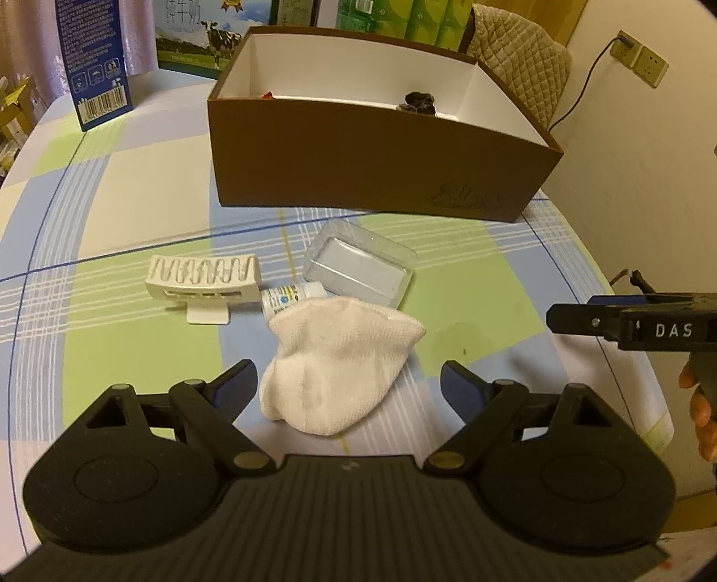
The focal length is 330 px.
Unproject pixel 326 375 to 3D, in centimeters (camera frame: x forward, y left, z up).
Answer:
(18.7, 1.5, -5.2)

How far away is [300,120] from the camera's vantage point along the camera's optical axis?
235mm

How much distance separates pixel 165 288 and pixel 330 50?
38.3 cm

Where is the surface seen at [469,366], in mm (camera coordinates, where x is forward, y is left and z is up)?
(260, -98, -68)

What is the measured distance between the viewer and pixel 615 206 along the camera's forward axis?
672 millimetres

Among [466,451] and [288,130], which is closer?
[466,451]

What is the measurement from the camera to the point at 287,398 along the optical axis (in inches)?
7.15

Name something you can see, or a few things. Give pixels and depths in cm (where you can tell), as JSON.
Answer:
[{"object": "small white pill bottle", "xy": [291, 299]}, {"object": "clear plastic tray", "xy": [359, 269]}, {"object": "white knitted sock", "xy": [336, 367], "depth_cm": 18.8}, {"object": "white slotted plastic rack", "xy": [204, 280], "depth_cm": 21.7}]

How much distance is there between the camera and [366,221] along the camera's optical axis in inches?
12.93

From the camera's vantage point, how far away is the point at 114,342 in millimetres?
216

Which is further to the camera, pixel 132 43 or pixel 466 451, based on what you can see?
pixel 132 43

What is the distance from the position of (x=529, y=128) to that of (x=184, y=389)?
0.412 m

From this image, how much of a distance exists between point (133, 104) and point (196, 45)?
14.2 centimetres

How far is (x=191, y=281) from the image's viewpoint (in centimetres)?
21.4

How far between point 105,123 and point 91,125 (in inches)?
0.96

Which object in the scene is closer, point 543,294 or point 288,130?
point 288,130

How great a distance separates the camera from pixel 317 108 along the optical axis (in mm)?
228

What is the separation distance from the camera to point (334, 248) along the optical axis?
0.304 m
